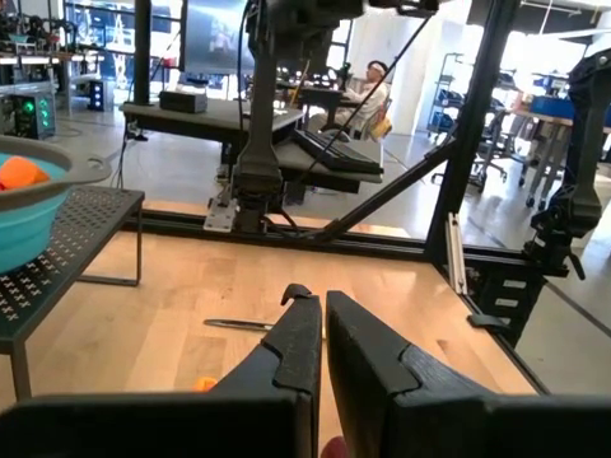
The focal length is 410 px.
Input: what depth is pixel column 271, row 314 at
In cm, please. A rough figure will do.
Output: 55 cm from the camera.
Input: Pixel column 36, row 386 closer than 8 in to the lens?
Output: No
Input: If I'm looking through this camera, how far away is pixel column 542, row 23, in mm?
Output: 4510 mm, roughly.
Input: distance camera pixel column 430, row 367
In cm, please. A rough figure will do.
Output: Around 7 cm.
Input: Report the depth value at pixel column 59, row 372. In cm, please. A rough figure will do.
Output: Roughly 40 cm from the viewpoint.
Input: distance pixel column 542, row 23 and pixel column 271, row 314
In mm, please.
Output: Roughly 5246 mm in a straight line.
